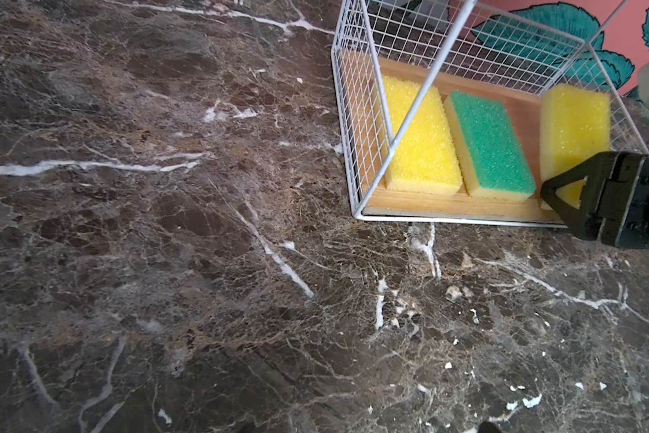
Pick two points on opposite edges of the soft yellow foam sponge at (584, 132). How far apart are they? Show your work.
True size ≈ 6.9 cm
Edge pixels: (540, 132), (609, 132)
Apparent size = 609 - 540 = 69 px
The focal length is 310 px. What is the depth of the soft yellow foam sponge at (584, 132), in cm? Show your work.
Depth = focal length · true size / apparent size = 310 · 6.9 / 69 = 31.0 cm
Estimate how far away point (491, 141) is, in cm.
33.4
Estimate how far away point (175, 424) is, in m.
0.175
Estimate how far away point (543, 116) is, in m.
0.326
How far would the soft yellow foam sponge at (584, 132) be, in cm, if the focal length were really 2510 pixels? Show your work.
Depth = focal length · true size / apparent size = 2510 · 6.9 / 69 = 251.0 cm
